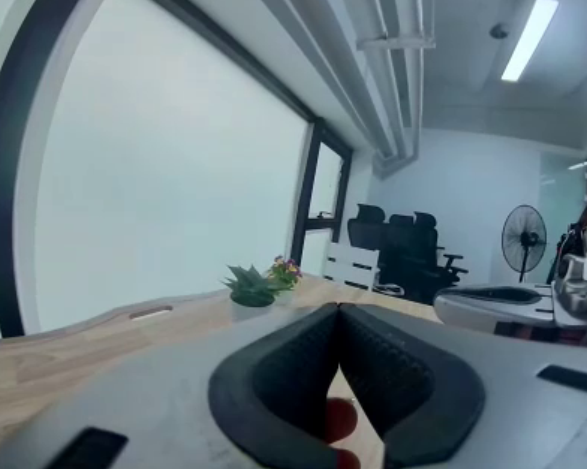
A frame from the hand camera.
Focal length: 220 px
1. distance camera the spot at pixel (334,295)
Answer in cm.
Roughly 87.7 centimetres.
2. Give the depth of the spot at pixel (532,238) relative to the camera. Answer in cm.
The camera is 172.9 centimetres from the spot at pixel (532,238).
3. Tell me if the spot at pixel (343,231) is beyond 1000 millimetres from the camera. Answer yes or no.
yes
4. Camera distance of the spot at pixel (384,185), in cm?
About 311.9 centimetres.
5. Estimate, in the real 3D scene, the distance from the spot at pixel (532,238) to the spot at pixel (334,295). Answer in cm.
Close to 263.4 centimetres.
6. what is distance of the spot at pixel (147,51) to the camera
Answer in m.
About 0.623 metres.
